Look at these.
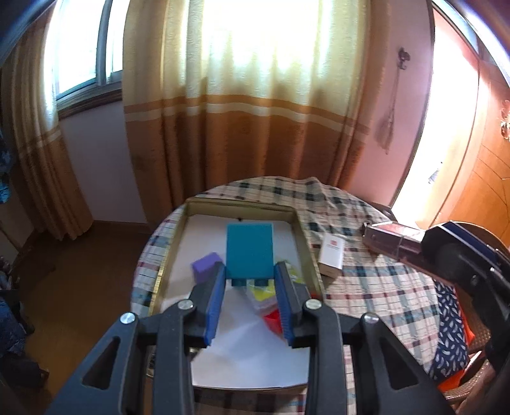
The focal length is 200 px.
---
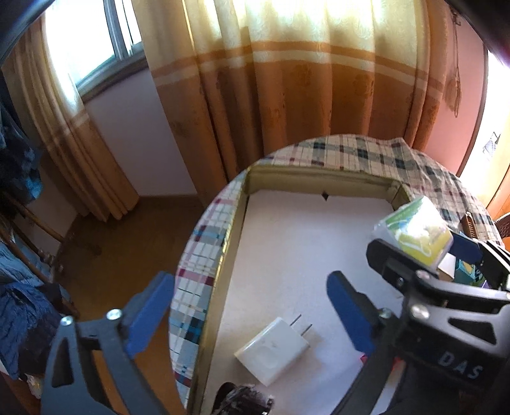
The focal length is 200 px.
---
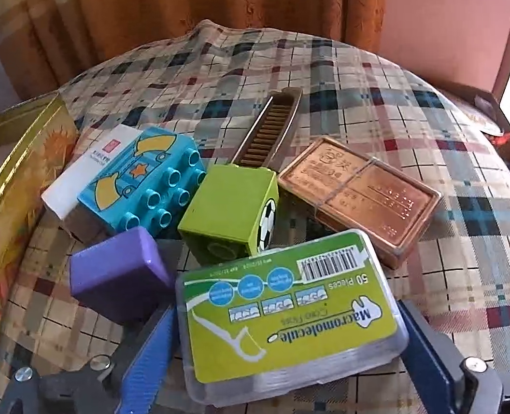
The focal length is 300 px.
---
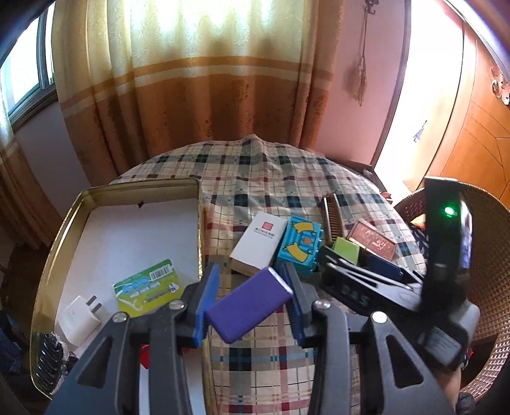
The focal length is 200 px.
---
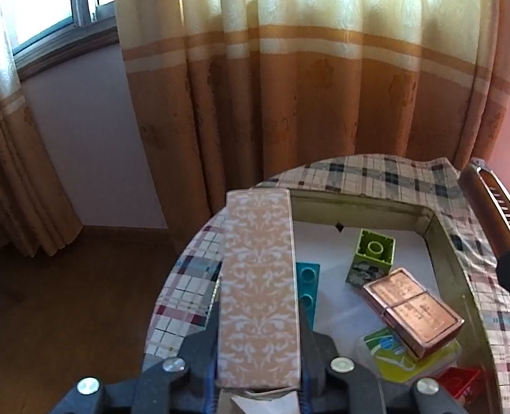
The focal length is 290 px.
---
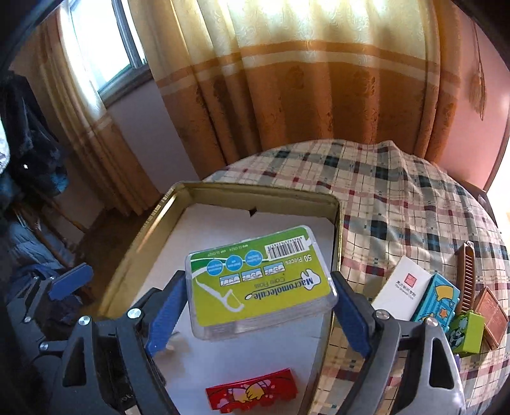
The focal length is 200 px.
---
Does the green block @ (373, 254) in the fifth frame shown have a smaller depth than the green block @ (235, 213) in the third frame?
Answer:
no
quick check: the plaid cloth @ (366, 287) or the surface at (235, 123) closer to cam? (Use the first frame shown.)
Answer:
the plaid cloth @ (366, 287)
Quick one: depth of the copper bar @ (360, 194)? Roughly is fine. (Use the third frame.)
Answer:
about 13 centimetres
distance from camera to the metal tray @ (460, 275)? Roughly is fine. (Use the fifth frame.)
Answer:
about 19 centimetres
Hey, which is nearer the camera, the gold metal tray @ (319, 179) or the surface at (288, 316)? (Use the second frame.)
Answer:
the surface at (288, 316)
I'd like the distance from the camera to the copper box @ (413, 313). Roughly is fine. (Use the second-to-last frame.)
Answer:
about 16 centimetres
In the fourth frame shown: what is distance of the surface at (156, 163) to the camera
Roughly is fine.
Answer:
about 34 centimetres
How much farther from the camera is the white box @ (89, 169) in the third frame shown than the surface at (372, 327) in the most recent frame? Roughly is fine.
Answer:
10 centimetres
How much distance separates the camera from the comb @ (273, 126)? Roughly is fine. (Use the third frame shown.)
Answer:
about 17 centimetres
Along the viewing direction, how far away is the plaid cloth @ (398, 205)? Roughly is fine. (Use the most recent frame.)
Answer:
about 21 centimetres
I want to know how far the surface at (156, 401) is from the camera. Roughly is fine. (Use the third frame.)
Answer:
about 10 centimetres
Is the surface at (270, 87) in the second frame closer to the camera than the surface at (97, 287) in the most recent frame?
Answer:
yes
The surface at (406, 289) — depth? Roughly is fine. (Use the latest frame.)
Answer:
about 12 centimetres
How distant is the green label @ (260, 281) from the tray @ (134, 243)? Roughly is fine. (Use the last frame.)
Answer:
about 15 centimetres
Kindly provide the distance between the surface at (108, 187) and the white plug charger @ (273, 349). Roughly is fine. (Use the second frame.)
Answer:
about 119 centimetres
